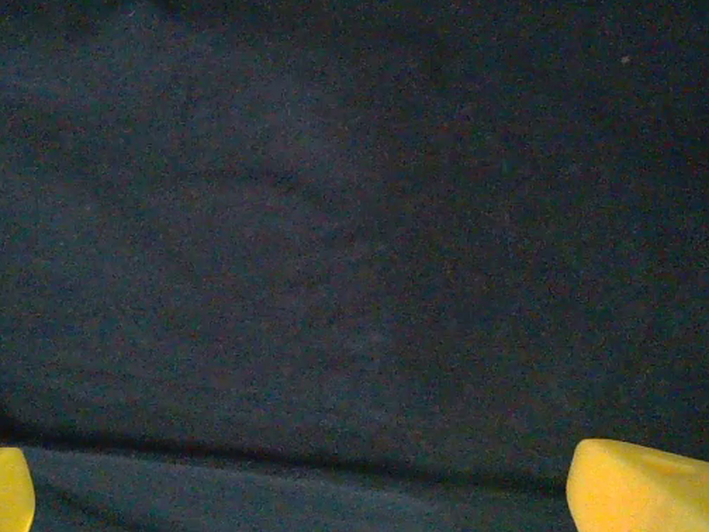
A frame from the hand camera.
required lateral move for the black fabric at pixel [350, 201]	right
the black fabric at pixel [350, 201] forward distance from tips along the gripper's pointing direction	10.4 cm
